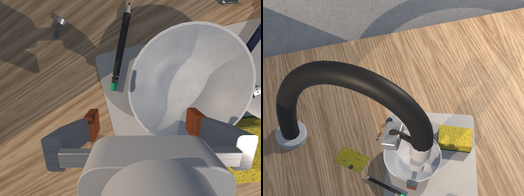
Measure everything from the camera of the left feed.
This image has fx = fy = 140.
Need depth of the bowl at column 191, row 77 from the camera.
219 millimeters.

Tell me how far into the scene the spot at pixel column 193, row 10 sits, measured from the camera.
201 millimeters.

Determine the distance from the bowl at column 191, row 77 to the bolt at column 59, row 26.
205 millimeters.

